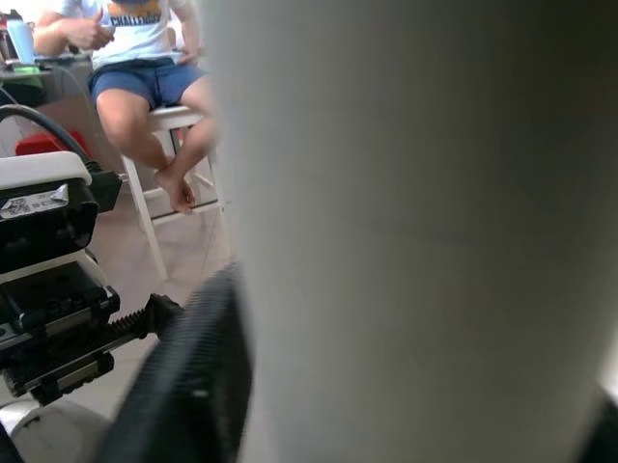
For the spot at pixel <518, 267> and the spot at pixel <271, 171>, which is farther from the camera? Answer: The spot at pixel <271, 171>
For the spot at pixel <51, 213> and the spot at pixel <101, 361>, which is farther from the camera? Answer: The spot at pixel <101, 361>
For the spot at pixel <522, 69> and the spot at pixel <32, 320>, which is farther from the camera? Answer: The spot at pixel <32, 320>
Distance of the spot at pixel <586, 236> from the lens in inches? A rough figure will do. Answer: 2 in
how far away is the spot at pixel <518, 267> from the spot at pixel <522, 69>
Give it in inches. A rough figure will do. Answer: 1 in
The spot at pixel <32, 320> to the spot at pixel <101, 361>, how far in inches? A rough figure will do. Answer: 2 in
